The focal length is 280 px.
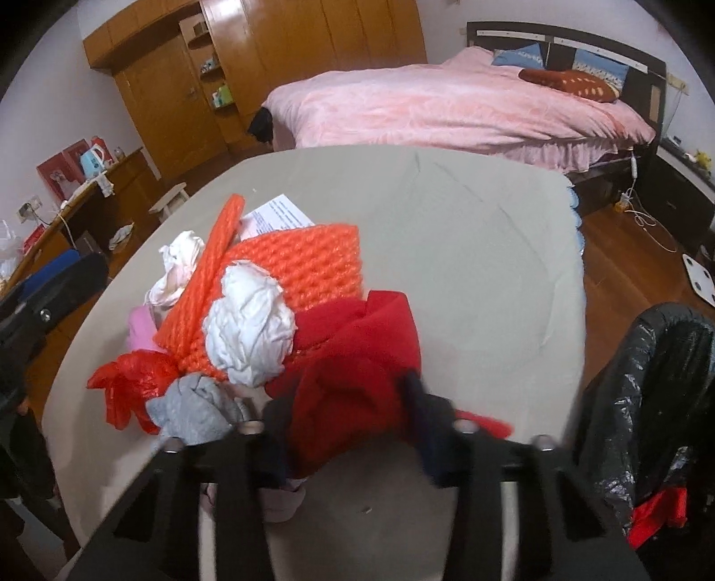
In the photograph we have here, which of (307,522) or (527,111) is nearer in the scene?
(307,522)

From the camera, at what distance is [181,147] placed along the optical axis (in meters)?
2.489

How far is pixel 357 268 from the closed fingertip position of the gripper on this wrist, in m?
0.062

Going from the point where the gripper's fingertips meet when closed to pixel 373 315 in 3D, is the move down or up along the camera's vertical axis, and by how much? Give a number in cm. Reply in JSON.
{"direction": "up", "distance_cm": 3.2}

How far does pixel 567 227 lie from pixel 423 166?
17.4 cm

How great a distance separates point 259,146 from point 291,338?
3.117 meters

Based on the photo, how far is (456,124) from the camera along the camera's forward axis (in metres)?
0.495

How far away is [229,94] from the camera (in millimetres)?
2039

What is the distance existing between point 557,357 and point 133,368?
261 mm

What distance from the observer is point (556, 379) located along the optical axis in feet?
0.385

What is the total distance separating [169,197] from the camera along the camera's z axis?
1402 millimetres

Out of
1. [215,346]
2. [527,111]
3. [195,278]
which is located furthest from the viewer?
[527,111]

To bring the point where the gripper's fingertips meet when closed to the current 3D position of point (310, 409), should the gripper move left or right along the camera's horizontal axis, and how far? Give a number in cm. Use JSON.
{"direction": "left", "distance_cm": 1.9}

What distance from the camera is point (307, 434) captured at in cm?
9.3

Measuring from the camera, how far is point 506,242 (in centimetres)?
18.7

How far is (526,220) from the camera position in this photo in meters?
0.199

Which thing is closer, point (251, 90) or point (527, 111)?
point (527, 111)

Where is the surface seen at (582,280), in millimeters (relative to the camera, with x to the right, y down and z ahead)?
(176, -19, 161)

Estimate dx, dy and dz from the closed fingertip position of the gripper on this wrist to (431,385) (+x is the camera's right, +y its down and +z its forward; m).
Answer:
(0.037, 0.005, 0.005)

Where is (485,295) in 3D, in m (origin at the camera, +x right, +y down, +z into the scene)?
(0.081, -0.006, 0.162)

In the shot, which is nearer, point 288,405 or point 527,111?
point 288,405

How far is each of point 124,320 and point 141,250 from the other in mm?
174

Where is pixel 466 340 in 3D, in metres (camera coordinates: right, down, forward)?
(0.061, 0.020, 0.146)

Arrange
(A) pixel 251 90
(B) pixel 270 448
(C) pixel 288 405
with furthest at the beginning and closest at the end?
(A) pixel 251 90
(C) pixel 288 405
(B) pixel 270 448

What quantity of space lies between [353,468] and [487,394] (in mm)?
76

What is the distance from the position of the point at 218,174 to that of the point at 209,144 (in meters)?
1.001

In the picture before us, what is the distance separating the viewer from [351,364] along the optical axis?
107 millimetres
